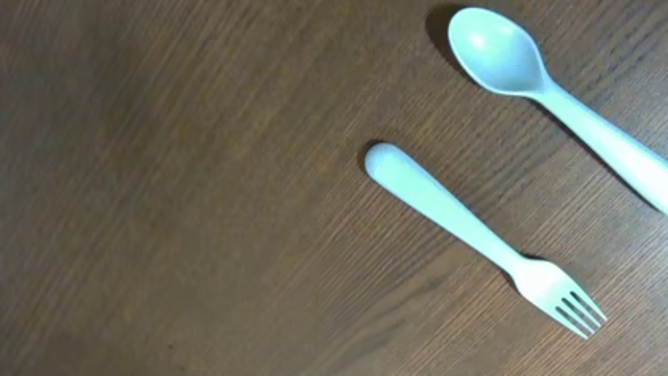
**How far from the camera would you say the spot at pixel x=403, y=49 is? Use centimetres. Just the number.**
27.5

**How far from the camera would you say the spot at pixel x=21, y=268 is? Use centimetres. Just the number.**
35.6

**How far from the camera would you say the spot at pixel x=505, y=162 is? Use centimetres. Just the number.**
27.5

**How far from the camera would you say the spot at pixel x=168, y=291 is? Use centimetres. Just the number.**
33.6

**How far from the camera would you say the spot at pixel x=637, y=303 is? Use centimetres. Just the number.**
27.5

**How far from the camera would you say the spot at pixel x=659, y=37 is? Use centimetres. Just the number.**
24.7

